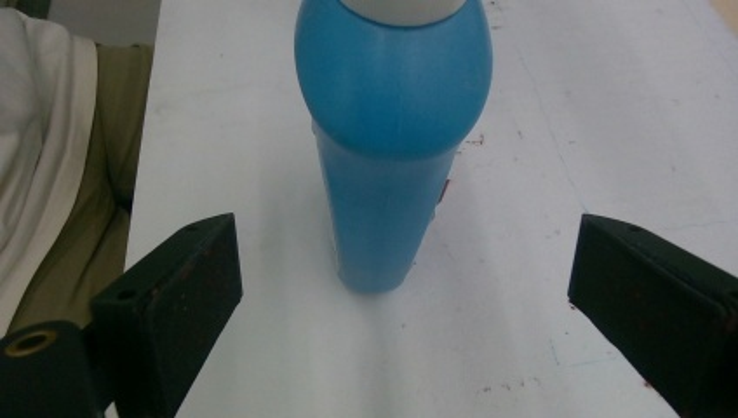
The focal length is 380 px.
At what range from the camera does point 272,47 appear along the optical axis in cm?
30.9

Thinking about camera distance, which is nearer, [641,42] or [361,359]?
[361,359]

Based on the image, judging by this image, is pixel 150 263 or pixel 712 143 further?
pixel 712 143

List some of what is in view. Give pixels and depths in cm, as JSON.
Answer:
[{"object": "bottle", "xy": [383, 166], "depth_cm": 9.6}]

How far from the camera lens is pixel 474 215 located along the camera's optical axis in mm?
254

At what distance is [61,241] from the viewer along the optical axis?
32.2cm

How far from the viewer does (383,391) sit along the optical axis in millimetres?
207

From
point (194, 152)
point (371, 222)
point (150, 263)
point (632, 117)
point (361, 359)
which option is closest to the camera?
point (150, 263)

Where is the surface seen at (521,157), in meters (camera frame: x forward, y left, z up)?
(0.274, -0.111, 0.037)

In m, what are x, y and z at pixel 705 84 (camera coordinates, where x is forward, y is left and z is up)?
(0.310, -0.278, 0.102)

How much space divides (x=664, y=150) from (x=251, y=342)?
0.32 meters

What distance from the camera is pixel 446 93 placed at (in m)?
0.09

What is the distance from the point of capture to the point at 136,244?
0.782 feet

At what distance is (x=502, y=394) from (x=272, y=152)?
0.21 meters

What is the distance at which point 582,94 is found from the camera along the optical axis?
30.1cm

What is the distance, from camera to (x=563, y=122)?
288 mm

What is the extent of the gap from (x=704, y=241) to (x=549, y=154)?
114mm

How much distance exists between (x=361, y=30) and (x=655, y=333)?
0.09 meters
